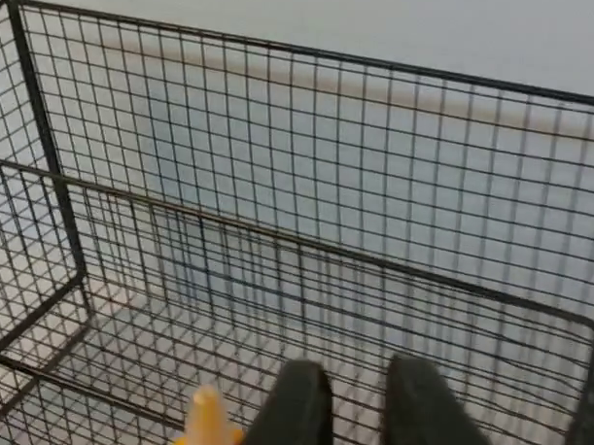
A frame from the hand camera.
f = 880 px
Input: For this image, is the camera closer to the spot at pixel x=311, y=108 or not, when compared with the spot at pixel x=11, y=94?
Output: yes
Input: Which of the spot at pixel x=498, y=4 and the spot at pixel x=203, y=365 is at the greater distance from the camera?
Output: spot at pixel x=203, y=365
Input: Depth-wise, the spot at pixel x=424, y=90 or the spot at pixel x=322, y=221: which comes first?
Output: spot at pixel x=424, y=90
